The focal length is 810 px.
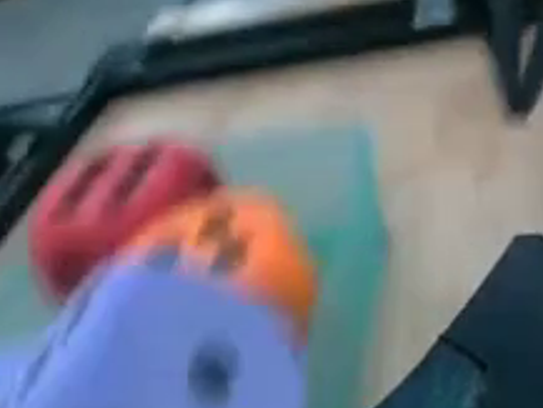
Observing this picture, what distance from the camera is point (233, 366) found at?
0.925 feet

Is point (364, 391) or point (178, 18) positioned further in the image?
point (178, 18)

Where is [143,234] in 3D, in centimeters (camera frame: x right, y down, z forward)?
(-5.6, 1.3, 41.0)

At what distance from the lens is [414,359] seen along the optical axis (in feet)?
1.290

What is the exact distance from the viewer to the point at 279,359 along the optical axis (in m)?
0.294

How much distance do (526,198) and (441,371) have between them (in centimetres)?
40.6

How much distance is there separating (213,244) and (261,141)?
0.162m

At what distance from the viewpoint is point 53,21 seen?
11.563 feet

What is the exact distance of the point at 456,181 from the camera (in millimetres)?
489

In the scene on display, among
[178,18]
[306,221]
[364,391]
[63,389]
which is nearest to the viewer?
[63,389]

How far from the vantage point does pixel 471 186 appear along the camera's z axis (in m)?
0.479

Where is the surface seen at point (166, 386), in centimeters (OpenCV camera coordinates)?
(-2.9, 5.4, 26.6)

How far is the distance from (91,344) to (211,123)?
0.393 metres

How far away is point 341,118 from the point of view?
1.941ft

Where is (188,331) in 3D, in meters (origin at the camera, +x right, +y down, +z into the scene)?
(-0.024, 0.041, 0.281)

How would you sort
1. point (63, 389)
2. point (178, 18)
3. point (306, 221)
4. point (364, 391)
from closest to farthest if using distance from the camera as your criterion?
point (63, 389)
point (364, 391)
point (306, 221)
point (178, 18)

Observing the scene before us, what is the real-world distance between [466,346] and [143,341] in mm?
207

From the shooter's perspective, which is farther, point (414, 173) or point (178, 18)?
point (178, 18)

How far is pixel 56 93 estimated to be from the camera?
2921mm

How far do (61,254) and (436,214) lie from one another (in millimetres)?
198

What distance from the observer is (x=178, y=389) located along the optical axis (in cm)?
26.7

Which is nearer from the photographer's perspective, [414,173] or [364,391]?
[364,391]

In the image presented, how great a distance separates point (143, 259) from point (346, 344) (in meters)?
0.125
